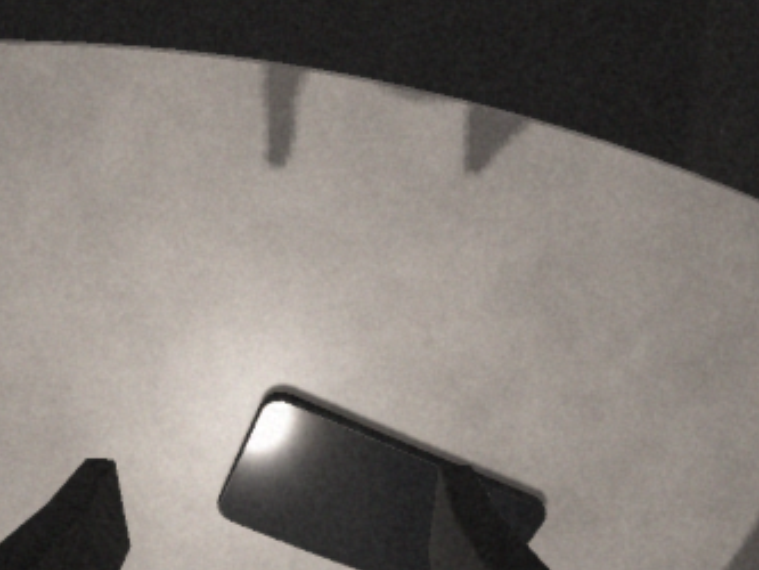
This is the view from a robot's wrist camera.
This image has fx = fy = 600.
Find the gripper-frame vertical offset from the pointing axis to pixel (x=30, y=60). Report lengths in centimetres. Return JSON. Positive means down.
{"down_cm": -11.7}
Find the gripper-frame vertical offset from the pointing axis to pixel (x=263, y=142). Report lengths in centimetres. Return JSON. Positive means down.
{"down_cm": -7.3}
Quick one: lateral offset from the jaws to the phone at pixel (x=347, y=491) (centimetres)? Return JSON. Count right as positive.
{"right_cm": 2.1}
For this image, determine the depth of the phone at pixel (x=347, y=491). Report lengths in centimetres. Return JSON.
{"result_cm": 27.7}
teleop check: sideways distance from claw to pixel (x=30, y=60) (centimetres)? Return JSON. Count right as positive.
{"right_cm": -11.9}
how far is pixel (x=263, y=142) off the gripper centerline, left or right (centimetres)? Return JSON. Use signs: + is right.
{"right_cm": -1.5}
